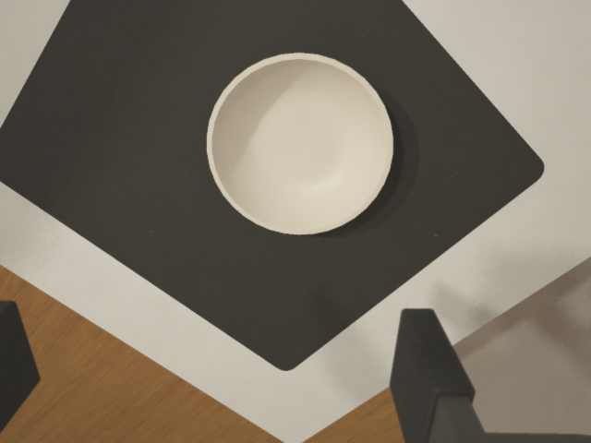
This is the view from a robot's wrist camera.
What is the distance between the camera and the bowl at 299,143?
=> 257 mm
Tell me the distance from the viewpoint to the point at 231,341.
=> 343 mm
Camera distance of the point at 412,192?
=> 273 mm
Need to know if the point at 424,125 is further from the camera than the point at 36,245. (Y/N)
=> N
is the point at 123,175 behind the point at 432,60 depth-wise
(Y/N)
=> Y
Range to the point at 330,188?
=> 265 mm
